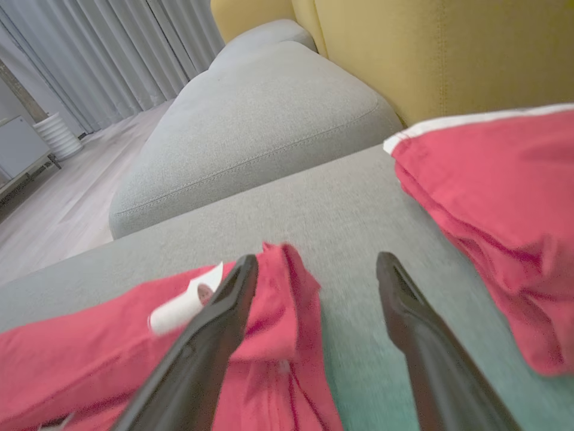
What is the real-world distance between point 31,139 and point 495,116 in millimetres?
3190

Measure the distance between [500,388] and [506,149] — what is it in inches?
4.80

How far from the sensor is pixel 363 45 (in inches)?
25.44

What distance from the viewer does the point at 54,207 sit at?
189.2 centimetres

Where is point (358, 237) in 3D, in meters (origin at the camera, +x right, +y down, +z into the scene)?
(0.048, 0.015, 0.195)

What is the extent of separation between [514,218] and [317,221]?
5.15 inches

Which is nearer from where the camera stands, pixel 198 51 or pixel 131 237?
pixel 131 237

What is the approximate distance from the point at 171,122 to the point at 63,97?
11.416 feet

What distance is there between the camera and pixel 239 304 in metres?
0.088

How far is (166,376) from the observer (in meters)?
0.064

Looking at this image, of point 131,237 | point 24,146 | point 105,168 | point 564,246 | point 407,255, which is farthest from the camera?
point 24,146

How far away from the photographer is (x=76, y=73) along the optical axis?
322.9 cm

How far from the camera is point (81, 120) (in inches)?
137.04

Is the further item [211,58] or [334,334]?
[211,58]

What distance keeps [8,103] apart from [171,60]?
147.2 centimetres

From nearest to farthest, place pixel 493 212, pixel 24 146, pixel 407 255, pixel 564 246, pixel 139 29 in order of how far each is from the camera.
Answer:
pixel 564 246 → pixel 493 212 → pixel 407 255 → pixel 24 146 → pixel 139 29

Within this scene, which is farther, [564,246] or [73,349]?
[73,349]

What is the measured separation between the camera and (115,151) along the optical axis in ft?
7.912

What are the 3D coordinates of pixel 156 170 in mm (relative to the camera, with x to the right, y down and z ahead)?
(-227, -77, 544)

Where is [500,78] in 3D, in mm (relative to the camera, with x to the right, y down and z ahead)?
(281, -182, 373)

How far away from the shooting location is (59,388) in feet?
0.501

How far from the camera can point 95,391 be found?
5.87 inches

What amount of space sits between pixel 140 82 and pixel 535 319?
12.632ft
